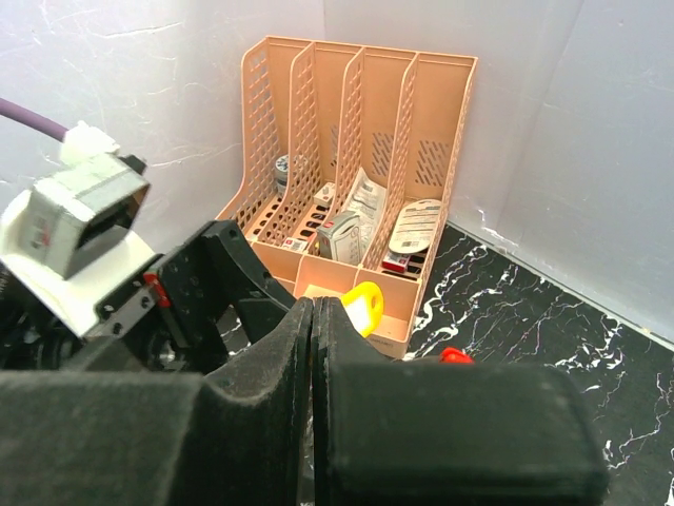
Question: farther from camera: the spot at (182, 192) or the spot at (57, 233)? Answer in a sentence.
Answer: I think the spot at (182, 192).

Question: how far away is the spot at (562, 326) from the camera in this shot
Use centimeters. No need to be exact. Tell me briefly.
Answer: 57 cm or so.

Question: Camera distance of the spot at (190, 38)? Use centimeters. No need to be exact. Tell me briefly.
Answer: Close to 59 cm.

